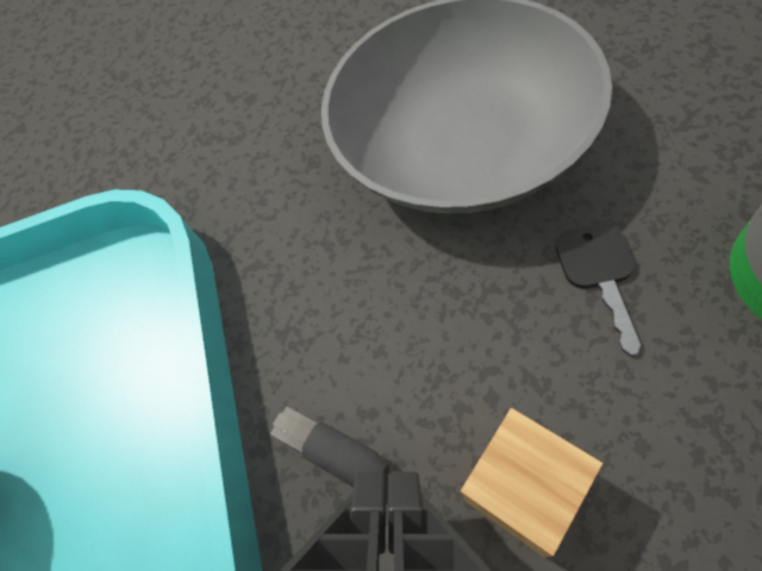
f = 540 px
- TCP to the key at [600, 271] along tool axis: 5.7 centimeters
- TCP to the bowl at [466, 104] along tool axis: 12.3 centimeters
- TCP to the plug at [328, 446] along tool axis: 2.2 centimeters
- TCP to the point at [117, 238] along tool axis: 11.0 centimeters
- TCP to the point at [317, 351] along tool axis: 6.0 centimeters
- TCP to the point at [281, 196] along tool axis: 11.2 centimeters
